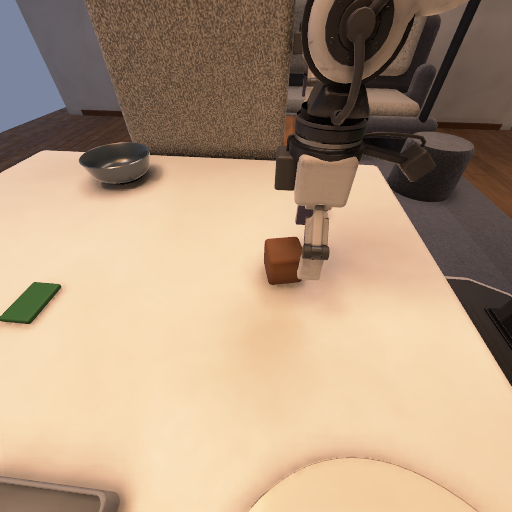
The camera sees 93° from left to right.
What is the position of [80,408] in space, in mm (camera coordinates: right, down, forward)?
(-170, 147, 233)

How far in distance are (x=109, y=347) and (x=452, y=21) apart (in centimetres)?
407.7

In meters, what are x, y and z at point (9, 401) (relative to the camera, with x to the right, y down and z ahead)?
(-0.242, 0.143, 0.237)

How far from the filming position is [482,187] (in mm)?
2056

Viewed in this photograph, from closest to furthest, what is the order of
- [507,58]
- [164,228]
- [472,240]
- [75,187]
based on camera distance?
[164,228], [75,187], [472,240], [507,58]

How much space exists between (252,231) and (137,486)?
341mm

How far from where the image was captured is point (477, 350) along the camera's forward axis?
277mm

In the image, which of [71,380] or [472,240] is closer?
[71,380]

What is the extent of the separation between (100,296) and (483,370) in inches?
18.39

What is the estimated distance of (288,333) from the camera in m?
0.290

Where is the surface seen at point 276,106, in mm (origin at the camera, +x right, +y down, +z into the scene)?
(50, -366, 591)

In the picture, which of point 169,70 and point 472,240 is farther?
point 472,240

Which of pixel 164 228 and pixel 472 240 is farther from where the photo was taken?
pixel 472 240

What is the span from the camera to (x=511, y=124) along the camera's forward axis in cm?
311.3

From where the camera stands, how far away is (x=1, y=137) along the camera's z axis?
9.301 ft

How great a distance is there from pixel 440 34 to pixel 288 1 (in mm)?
3448

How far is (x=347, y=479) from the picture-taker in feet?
0.610

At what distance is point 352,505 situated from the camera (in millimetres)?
177

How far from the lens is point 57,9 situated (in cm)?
275.2

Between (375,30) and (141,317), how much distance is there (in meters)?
0.345

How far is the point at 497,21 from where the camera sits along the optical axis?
2.500 meters

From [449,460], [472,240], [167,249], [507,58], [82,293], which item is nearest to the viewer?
[449,460]

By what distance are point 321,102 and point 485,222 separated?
2136 mm
